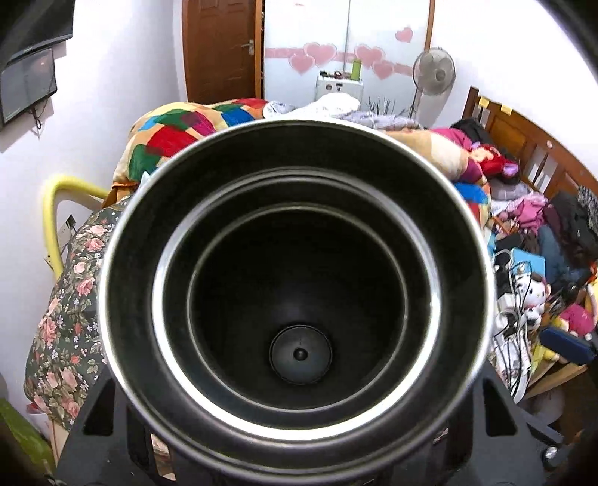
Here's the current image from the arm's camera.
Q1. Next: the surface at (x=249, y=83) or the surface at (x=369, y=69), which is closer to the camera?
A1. the surface at (x=369, y=69)

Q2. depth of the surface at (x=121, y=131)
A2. 1.18 m

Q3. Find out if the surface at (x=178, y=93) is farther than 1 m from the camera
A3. yep

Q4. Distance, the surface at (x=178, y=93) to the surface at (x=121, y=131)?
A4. 1.28 m

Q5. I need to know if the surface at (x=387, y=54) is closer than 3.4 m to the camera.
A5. yep

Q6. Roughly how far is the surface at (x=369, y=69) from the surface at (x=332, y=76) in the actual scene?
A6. 0.45 m

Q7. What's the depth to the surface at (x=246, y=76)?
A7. 2.04 m

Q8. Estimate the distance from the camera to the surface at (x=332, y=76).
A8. 1.46 m

